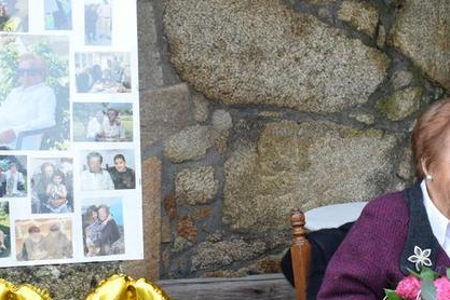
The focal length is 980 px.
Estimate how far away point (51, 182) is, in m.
2.271
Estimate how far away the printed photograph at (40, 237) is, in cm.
228.7
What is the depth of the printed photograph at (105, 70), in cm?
227.0
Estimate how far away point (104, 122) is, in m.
2.283
